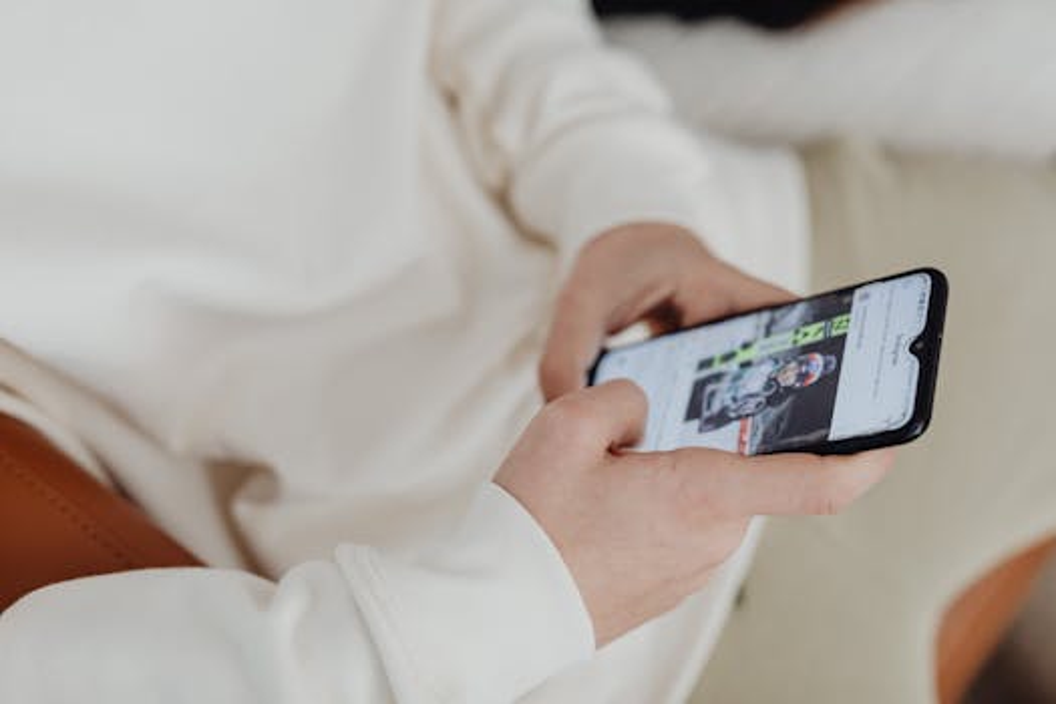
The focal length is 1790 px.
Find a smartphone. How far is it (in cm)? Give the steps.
Position in the image: (795, 373)
Opposite edges: (590, 381), (940, 344)
Span in the image = √((940 - 590)² + (381 - 344)²) = 352 px
Real span ≈ 13.5 cm
Distance from the camera = focal length × real span / span in the image = 1790 × 13.5 / 352 = 68.7 cm
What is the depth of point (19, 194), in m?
0.716
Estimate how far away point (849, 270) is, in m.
0.893
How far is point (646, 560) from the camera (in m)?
0.661
